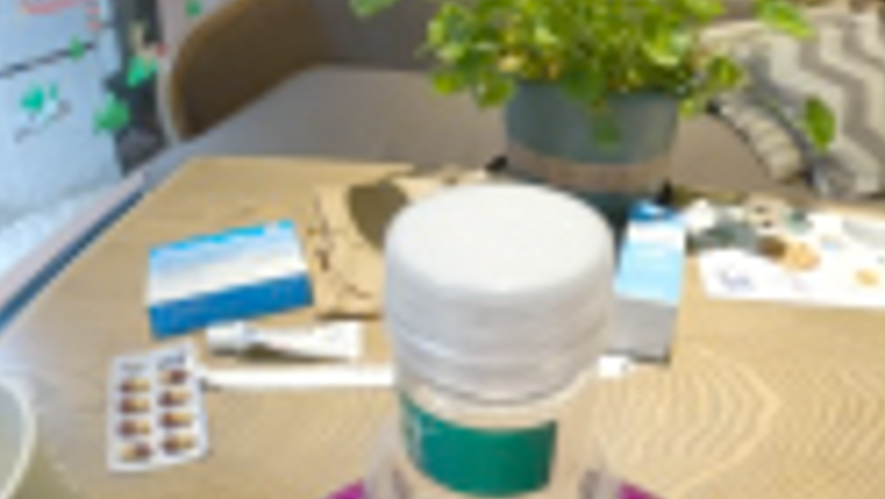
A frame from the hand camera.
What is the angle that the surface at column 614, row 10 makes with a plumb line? 30°
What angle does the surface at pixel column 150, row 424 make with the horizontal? 2°
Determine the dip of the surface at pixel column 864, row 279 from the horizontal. 0°
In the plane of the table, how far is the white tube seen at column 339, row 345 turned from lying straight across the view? 2°
